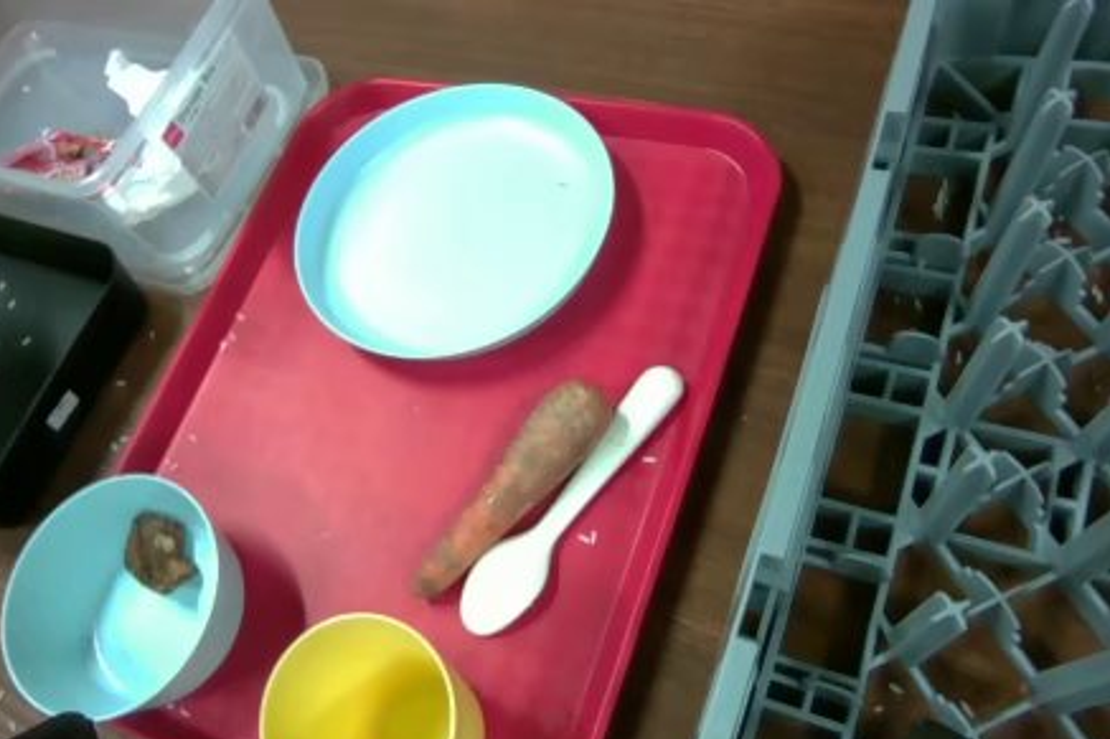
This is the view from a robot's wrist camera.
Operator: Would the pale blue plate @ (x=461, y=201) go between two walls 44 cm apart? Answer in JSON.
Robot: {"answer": true}
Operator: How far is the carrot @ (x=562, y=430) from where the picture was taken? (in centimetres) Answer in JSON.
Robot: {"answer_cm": 37.8}
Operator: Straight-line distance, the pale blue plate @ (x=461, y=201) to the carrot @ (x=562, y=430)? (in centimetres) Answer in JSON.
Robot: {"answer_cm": 17.8}
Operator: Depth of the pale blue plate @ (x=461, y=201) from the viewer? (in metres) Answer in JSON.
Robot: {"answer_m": 0.481}
